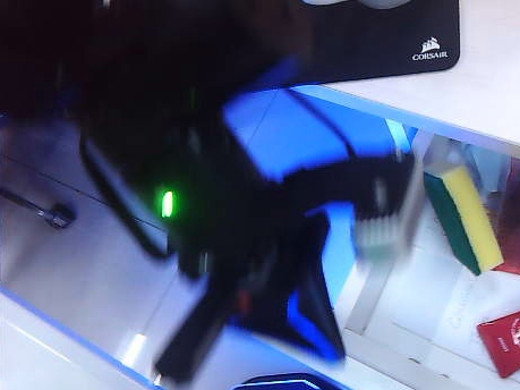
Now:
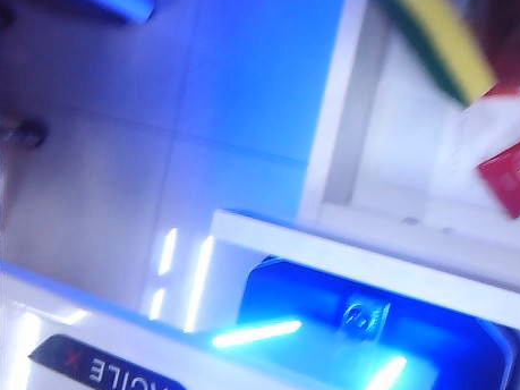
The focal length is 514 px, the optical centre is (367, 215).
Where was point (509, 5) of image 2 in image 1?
[519, 205]
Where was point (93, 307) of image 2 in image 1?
[138, 378]
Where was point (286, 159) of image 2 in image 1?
hidden
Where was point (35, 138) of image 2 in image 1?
[62, 222]
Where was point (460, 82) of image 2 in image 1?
[474, 254]
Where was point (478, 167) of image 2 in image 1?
[478, 326]
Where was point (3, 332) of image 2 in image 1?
[48, 386]
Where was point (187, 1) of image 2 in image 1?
hidden
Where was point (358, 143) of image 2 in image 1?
[381, 285]
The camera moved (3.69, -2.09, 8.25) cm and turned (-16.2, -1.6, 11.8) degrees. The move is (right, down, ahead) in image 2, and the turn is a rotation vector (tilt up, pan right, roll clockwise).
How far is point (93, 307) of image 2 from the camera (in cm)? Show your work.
Same point in image 1: (138, 378)
Lens distortion: small
Corrected for the turn = (138, 378) rotated by (16.2, 1.6, -11.8) degrees = (189, 266)
Shift in x = 189 - 93 = 96 px
Pixels from centre = 189 - 367 = -178 px
Depth = (focal length * move right - pixels from centre * move ahead) / shift = (514 * 3.69 - (-178) * 8.25) / 96 = (1896.66 - (-1468.5)) / 96 = 3365.16 / 96 = 35.1 cm
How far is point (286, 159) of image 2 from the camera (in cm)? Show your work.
Same point in image 1: hidden, so can't triangulate
Depth ≈ 114.6 cm
